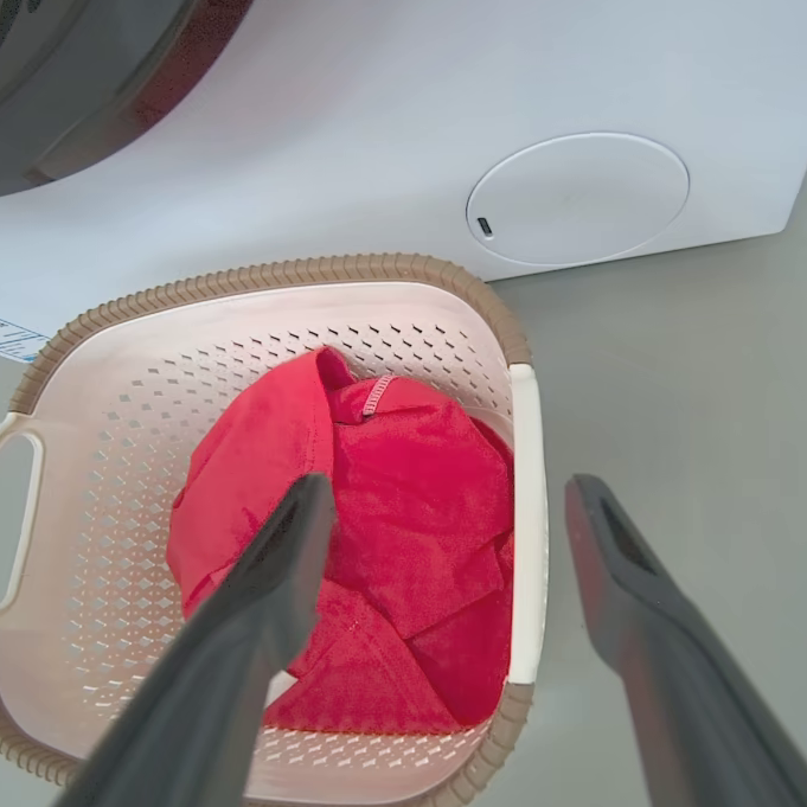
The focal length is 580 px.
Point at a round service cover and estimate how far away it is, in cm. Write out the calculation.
Position in the image: (576, 197)
Opposite edges: (466, 216), (688, 182)
Apparent size = √((688 − 466)² + (216 − 182)²) = 225 px
Physical size ≈ 10.0 cm
Depth = focal length × physical size ÷ apparent size = 580 × 10.0 ÷ 225 = 25.8 cm
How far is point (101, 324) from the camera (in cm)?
30.4
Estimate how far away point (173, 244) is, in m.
0.296
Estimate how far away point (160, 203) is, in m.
0.256
